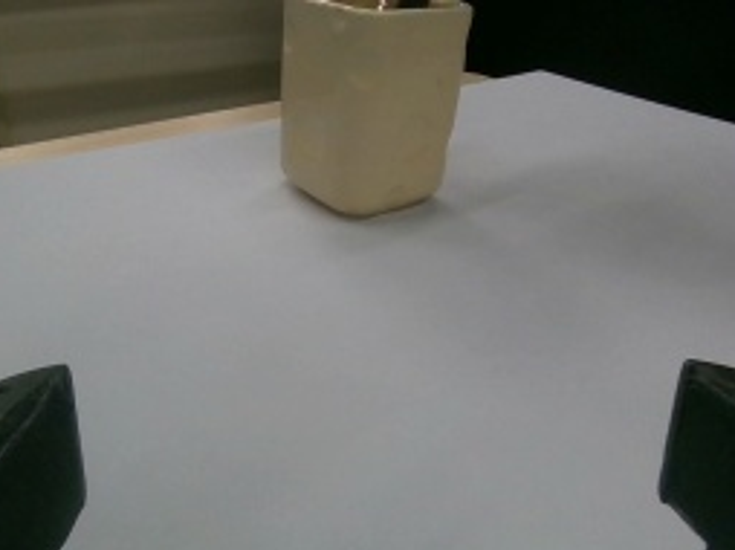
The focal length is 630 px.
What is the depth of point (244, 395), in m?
0.24
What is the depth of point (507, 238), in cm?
35.5
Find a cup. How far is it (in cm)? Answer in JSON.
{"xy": [368, 99], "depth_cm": 31.5}
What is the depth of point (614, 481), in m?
0.21
